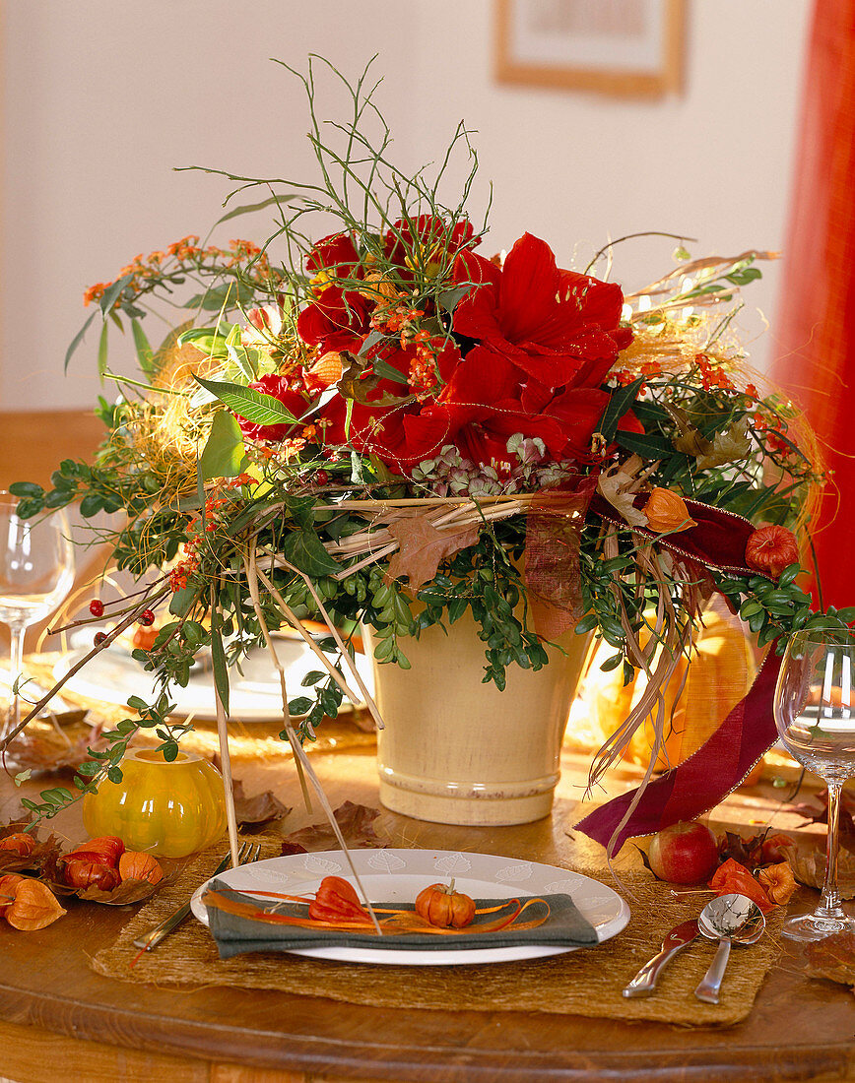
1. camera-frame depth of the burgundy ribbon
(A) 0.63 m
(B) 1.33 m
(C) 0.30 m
B
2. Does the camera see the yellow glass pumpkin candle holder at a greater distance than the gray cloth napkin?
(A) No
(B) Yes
B
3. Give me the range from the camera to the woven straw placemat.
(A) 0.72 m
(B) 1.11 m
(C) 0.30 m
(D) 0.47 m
B
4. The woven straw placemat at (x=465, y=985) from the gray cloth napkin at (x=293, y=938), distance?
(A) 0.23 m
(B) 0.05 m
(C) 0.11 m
C
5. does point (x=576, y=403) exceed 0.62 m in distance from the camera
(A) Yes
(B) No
A
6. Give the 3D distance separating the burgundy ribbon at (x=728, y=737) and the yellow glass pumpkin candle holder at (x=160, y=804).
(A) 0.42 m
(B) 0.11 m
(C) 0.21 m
A
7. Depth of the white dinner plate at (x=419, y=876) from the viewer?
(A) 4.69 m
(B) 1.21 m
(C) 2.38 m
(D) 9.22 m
B
